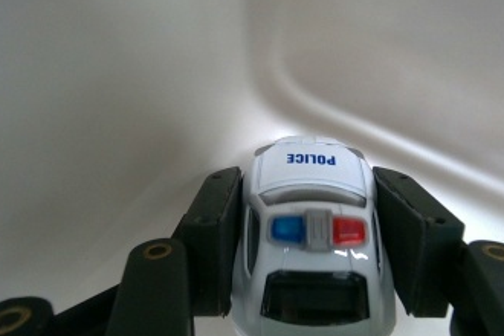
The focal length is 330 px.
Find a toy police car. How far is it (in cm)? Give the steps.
Pixel: (310, 245)
Endpoints: (239, 247), (381, 247)
Apparent size = 381 − 239 = 142 px
Actual size ≈ 3.5 cm
Depth = focal length × actual size ÷ apparent size = 330 × 3.5 ÷ 142 = 8.1 cm
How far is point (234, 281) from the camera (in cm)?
8.2
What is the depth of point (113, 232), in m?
0.135
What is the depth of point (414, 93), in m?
0.122
